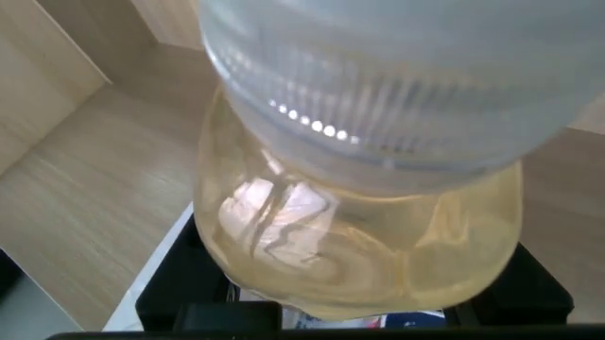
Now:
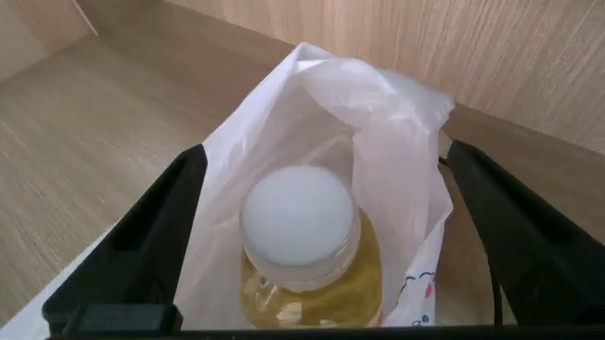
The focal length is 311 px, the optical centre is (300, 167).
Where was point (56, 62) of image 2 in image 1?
[82, 112]
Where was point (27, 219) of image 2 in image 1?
[95, 237]
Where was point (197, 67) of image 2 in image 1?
[197, 97]
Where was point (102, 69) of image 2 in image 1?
[120, 111]
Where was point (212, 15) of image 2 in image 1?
[201, 50]
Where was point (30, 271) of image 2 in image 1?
[107, 272]
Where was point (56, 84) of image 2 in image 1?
[86, 130]
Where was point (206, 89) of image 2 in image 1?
[208, 114]
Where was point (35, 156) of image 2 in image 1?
[86, 190]
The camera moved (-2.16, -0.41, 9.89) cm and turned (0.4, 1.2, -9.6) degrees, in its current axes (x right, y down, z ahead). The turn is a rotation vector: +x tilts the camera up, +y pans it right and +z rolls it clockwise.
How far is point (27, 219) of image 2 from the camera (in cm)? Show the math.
Match in image 1: (95, 237)
Lens distortion: small
Corrected for the turn = (95, 237) rotated by (-0.4, -1.2, 9.6) degrees = (76, 204)
Shift in x = 76 - 27 = 49 px
Pixels from centre = 76 - 300 = -224 px
Depth = (focal length * move right - pixels from centre * move ahead) / shift = (311 * (-2.16) - (-224) * 9.89) / 49 = (-671.76 - (-2215.36)) / 49 = 1543.6 / 49 = 31.5 cm
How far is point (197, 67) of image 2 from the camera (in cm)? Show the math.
Match in image 1: (197, 97)
Lens distortion: small
Corrected for the turn = (197, 97) rotated by (-0.4, -1.2, 9.6) degrees = (203, 82)
Shift in y = 82 - 67 = 15 px
Pixels from centre = 82 - 167 = -85 px
Depth = (focal length * move down - pixels from centre * move ahead) / shift = (311 * (-0.41) - (-85) * 9.89) / 15 = (-127.51 - (-840.65)) / 15 = 713.14 / 15 = 47.5 cm
